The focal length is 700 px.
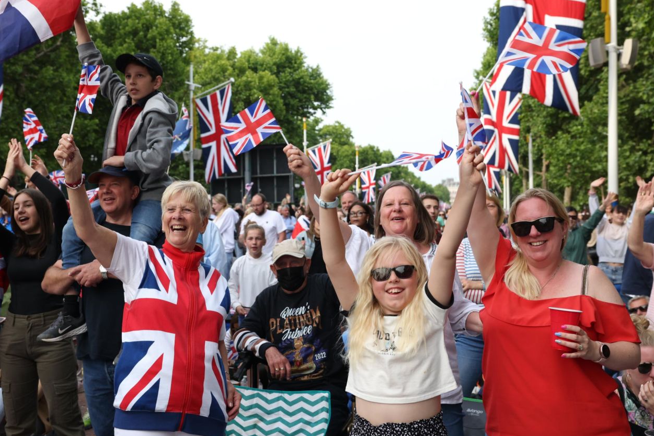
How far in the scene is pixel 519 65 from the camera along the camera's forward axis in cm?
622

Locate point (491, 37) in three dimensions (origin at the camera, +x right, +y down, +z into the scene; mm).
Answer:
(10209, -11224, 44532)

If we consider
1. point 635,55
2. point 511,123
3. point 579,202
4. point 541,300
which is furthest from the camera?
point 579,202

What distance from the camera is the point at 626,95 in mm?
25497

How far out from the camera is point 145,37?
3560 centimetres

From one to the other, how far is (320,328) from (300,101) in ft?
170

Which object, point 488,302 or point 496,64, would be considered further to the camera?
point 496,64

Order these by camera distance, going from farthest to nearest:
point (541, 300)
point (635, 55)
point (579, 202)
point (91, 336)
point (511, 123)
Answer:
point (579, 202) → point (635, 55) → point (511, 123) → point (91, 336) → point (541, 300)

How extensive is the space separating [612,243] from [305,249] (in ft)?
22.9

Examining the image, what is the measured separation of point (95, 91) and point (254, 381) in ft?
7.46

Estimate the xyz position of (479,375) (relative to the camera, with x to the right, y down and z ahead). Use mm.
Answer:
(1101, 1140, 5156)

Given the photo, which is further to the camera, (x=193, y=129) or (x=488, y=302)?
(x=193, y=129)

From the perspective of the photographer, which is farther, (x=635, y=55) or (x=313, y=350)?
(x=635, y=55)

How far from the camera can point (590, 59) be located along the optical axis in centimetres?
1545

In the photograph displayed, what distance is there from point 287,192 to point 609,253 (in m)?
5.67

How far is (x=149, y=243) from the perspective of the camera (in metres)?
4.24

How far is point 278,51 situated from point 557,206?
53.2 meters

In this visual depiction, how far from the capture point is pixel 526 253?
10.1 ft

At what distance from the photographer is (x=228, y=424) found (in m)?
4.43

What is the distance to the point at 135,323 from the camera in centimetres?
321

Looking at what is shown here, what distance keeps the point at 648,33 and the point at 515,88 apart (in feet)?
31.7

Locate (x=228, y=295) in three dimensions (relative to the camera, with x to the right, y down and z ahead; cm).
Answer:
(-50, 39, 355)

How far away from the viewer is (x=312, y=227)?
8.95 metres
